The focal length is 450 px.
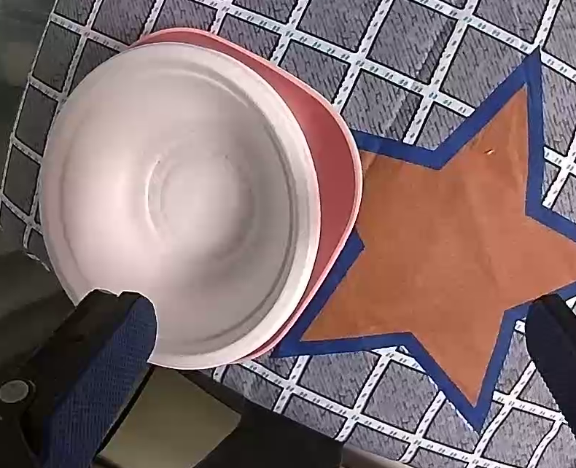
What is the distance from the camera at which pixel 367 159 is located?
0.311 metres

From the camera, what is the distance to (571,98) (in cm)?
26.5

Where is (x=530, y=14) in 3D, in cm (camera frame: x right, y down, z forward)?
(17.2, -15.3, 25.9)

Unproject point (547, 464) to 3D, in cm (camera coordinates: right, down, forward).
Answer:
(22.2, 22.0, 32.1)

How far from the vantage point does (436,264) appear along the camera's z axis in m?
0.314

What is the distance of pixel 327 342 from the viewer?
1.136ft

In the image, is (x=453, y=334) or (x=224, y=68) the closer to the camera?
(x=224, y=68)

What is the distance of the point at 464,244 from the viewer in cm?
30.6

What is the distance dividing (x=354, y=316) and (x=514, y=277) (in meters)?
0.122

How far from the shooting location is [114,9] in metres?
0.337

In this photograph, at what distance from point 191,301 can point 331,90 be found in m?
0.176

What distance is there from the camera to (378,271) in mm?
324

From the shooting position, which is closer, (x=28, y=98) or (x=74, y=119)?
(x=74, y=119)

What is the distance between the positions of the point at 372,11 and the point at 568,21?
147 millimetres

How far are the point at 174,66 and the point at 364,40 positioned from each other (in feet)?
0.452

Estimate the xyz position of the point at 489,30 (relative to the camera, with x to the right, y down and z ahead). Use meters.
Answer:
(0.141, -0.140, 0.270)

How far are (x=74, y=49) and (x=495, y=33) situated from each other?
35.3 cm

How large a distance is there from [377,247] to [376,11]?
17.0 centimetres

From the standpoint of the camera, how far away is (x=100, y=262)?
0.297 meters

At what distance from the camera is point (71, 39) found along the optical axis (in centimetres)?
35.1

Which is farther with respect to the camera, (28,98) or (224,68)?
(28,98)
